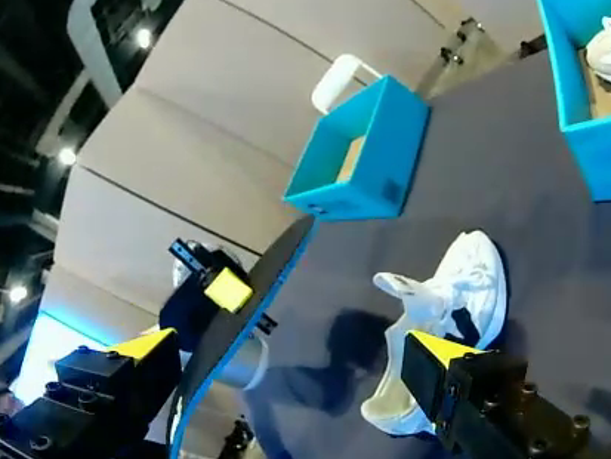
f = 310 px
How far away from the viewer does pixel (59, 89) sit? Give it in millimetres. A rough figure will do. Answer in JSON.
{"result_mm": 3331}
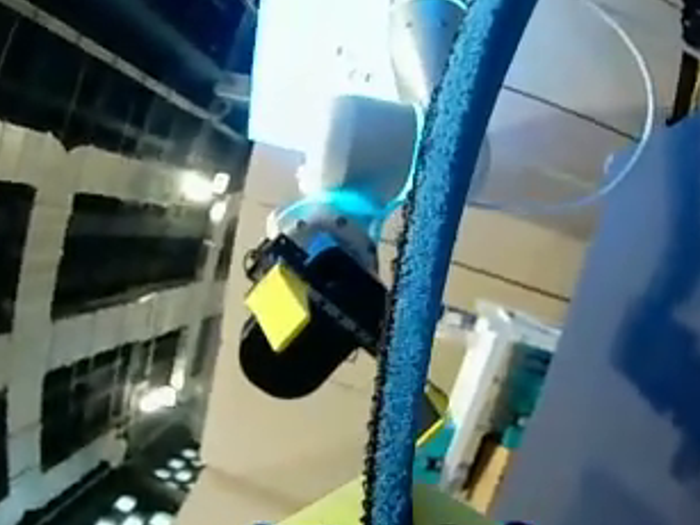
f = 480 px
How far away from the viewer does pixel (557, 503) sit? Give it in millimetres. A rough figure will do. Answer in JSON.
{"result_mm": 601}
